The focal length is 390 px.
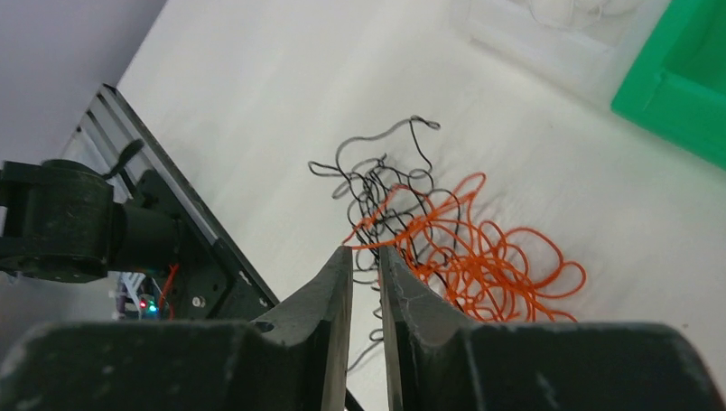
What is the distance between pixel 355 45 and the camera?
0.341m

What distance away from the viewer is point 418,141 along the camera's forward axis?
0.954ft

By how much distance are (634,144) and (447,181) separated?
0.366 feet

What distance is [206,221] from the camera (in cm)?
38.7

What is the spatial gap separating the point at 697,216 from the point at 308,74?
305 mm

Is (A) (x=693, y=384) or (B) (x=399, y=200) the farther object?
(B) (x=399, y=200)

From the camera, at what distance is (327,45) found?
14.08 inches

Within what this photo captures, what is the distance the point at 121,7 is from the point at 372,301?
0.533 m

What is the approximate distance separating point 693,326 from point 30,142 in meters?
0.741

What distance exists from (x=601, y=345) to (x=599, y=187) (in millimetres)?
228

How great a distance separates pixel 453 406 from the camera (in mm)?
38

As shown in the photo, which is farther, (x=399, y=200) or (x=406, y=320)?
(x=399, y=200)

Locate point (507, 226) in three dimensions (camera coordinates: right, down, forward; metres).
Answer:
(0.092, 0.013, 0.247)

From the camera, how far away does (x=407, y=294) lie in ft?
0.307

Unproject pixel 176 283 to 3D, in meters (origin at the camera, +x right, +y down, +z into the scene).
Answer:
(-0.181, 0.075, 0.379)

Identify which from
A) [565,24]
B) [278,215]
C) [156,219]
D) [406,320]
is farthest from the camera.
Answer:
[156,219]

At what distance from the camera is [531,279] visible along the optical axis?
9.16 inches

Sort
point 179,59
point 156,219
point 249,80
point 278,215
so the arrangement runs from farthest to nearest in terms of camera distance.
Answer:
point 179,59 > point 249,80 > point 156,219 > point 278,215

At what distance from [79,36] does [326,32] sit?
378 mm

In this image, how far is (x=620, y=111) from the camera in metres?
0.201

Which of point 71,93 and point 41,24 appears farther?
point 71,93

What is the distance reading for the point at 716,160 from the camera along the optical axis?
0.181 metres

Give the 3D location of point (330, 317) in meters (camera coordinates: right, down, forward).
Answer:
(-0.007, 0.023, 0.080)
